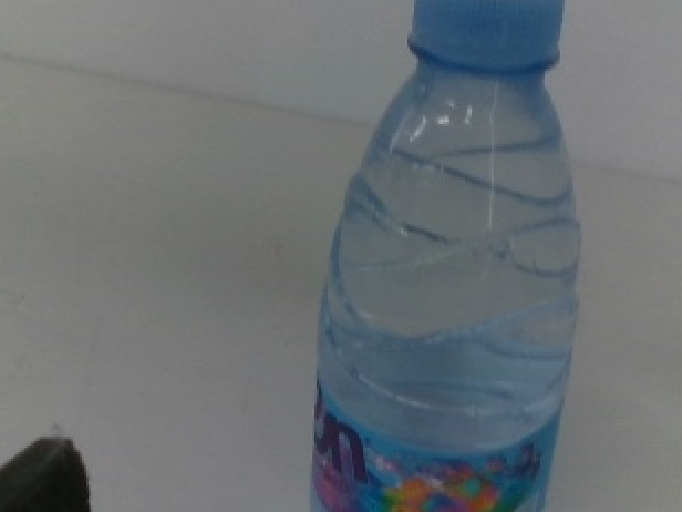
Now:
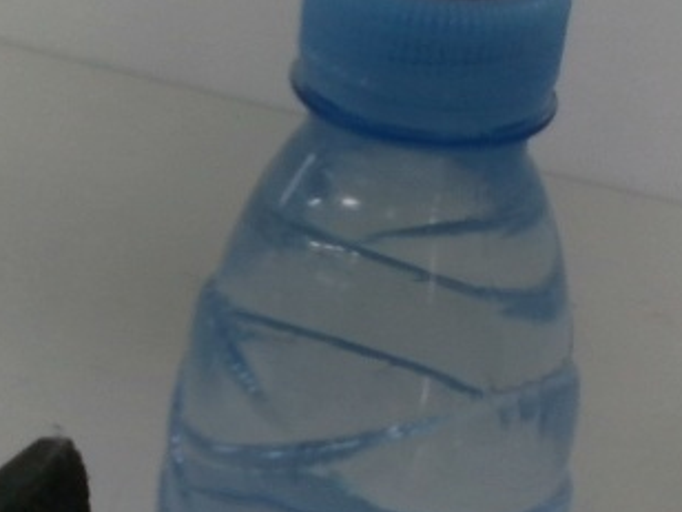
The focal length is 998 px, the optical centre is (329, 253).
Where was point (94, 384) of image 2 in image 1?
[212, 314]
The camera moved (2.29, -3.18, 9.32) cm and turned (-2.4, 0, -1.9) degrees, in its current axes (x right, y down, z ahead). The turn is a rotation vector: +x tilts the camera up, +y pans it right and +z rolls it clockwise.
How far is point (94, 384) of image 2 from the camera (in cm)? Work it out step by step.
Match in image 1: (212, 314)
Lens distortion: small
Without the rotation = (212, 314) rotated by (2.4, 0, 1.9) degrees = (211, 268)
Shift in x = 211 - 94 = 117 px
Pixels from centre = 211 - 329 = -118 px
Depth = (focal length * move right - pixels from centre * move ahead) / shift = (998 * 2.29 - (-118) * 9.32) / 117 = (2285.42 - (-1099.76)) / 117 = 3385.18 / 117 = 28.9 cm
